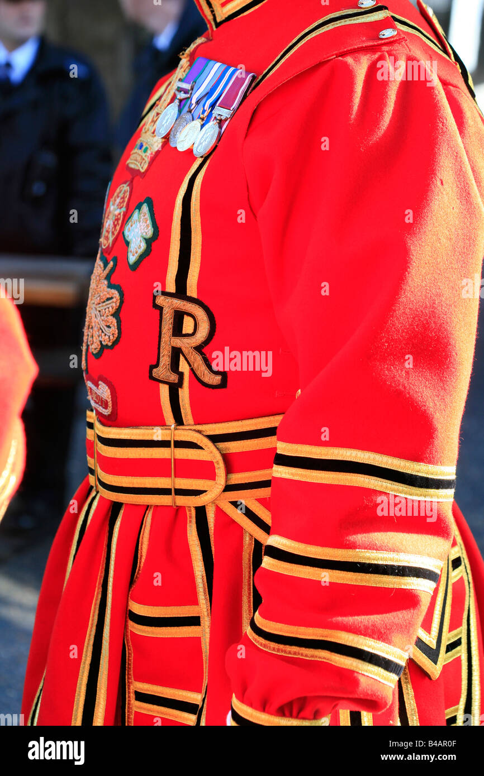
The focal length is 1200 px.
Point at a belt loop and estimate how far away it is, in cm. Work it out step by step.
Location: (172, 463)
Opposite edges: (172, 424), (173, 506)
Size in pixels = sqrt((173 - 172)^2 + (506 - 424)^2) = 82 px
True size: about 8.5 cm
Distance = focal length * true size / size in pixels = 1200 * 8.5 / 82 = 124.4 cm
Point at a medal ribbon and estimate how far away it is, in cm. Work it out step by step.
Location: (235, 95)
Opposite edges: (221, 134), (248, 73)
Size in pixels = sqrt((248 - 221)^2 + (134 - 73)^2) = 67 px
True size: about 6.7 cm
Distance = focal length * true size / size in pixels = 1200 * 6.7 / 67 = 120.0 cm
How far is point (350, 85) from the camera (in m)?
1.10
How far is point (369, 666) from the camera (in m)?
1.05
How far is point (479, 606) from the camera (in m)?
1.35
